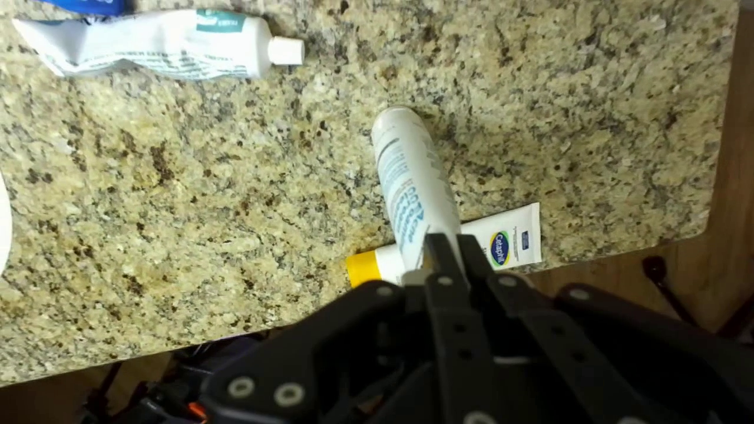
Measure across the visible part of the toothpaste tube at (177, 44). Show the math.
True span: about 15.7 cm
Opposite edges: (28, 44), (304, 44)
Span in pixels = 304 - 28 = 276 px
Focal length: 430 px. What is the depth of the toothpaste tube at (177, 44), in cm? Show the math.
Distance = focal length * true span / span in pixels = 430 * 15.7 / 276 = 24.5 cm
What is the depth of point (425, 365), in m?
0.10
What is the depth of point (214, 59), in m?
0.26
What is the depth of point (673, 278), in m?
1.47
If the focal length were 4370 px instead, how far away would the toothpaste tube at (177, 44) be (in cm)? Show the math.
Distance = focal length * true span / span in pixels = 4370 * 15.7 / 276 = 248.6 cm
